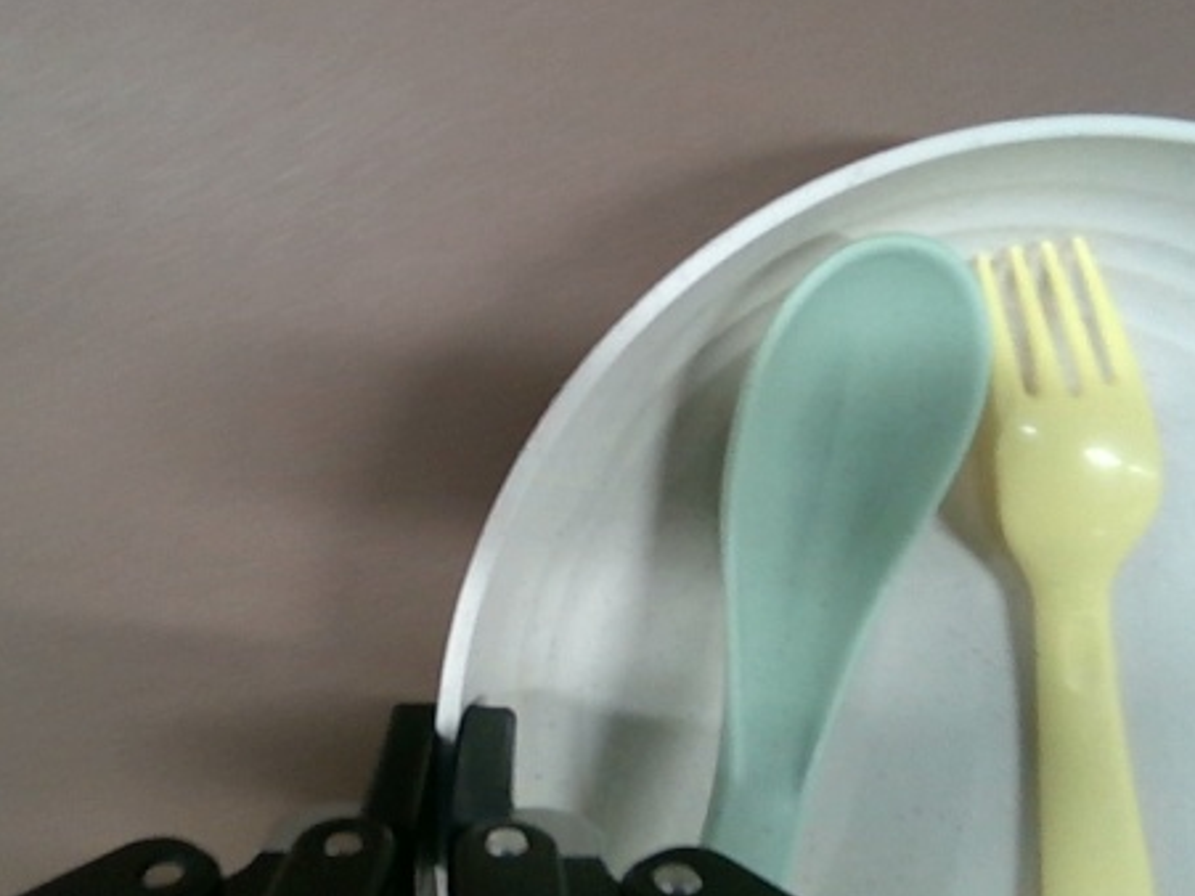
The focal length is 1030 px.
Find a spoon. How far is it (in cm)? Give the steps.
Location: (867, 380)
Endpoints: (721, 736), (928, 240)
Size in pixels = √((928 - 721)² + (736 - 240)²) = 537 px
Physical size ≈ 8.2 cm
Depth = focal length × physical size / size in pixels = 1030 × 8.2 / 537 = 15.7 cm
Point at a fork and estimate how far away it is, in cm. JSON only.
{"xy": [1074, 433], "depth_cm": 15.7}
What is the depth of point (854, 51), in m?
0.172
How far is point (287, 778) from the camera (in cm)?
18.2
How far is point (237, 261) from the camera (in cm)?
17.2
